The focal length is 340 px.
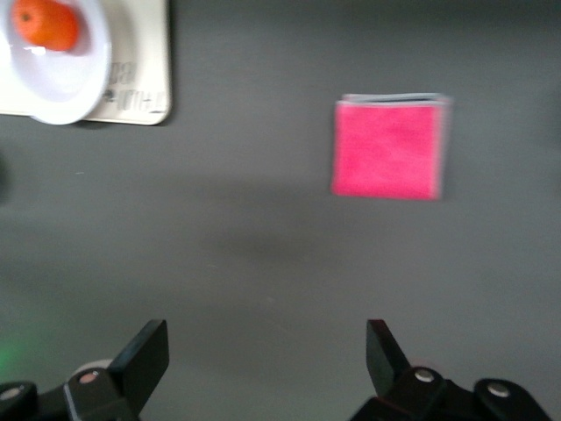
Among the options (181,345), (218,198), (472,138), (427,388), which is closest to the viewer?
(427,388)

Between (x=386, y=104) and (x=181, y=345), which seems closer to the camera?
(x=386, y=104)

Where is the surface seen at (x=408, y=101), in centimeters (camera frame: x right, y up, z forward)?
(14.3, 12.6, 38.5)

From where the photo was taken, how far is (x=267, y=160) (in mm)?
464

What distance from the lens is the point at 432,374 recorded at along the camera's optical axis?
0.104 meters

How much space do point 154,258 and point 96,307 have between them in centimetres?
18.4

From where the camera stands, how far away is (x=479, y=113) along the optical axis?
377mm

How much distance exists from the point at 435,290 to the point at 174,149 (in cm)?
41.4

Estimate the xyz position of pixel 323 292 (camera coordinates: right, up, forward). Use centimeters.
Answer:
(5.9, -11.7, 49.0)

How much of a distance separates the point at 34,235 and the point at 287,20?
59.6 centimetres

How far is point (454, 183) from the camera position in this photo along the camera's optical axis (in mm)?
403

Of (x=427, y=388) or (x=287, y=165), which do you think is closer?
(x=427, y=388)

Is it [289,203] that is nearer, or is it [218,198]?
[289,203]

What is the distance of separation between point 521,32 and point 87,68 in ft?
1.828

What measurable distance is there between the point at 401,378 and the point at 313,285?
0.391m

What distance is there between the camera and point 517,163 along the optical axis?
14.91 inches

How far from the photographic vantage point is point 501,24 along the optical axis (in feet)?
1.154

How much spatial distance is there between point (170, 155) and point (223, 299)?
0.785ft

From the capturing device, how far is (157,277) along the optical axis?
57.1 centimetres

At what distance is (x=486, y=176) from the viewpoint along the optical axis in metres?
0.391

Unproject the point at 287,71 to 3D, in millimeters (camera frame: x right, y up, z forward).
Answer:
(5, 177, 427)

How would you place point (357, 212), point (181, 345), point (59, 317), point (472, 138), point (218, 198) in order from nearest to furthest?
1. point (472, 138)
2. point (357, 212)
3. point (218, 198)
4. point (181, 345)
5. point (59, 317)

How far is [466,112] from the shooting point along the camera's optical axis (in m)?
0.381
